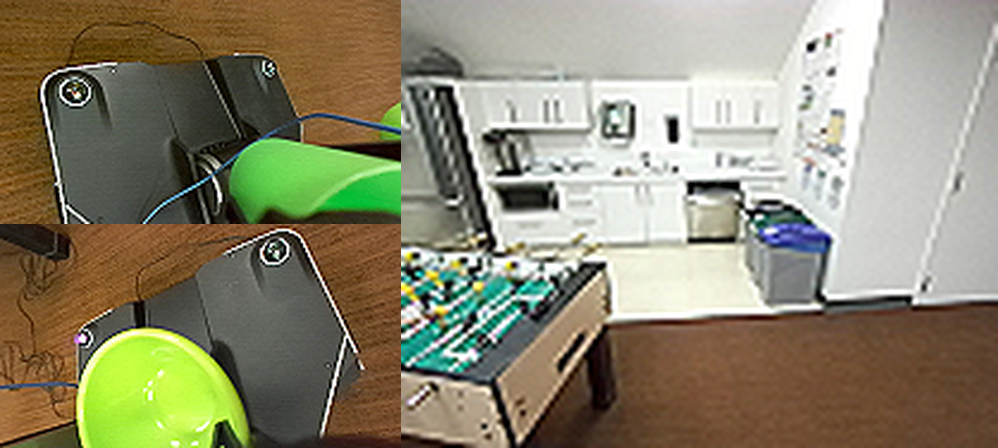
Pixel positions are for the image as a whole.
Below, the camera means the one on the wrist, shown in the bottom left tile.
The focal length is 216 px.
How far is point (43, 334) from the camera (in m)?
1.07
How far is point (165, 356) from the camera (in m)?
0.16
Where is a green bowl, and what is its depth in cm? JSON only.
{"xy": [158, 391], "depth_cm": 17.1}
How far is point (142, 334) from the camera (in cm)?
14.2
